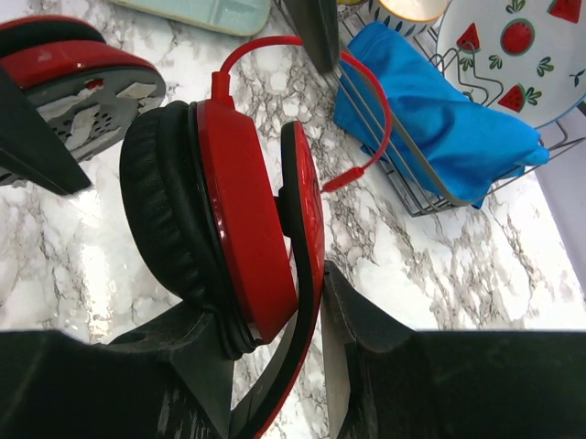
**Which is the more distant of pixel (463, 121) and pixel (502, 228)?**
pixel (502, 228)

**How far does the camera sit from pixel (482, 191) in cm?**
roughly 37.5 cm

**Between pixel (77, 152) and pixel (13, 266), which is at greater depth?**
pixel (13, 266)

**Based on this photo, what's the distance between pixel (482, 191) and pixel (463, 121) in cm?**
roughly 7.7 cm

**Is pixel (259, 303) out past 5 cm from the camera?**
yes

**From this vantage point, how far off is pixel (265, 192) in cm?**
roughly 9.8 cm

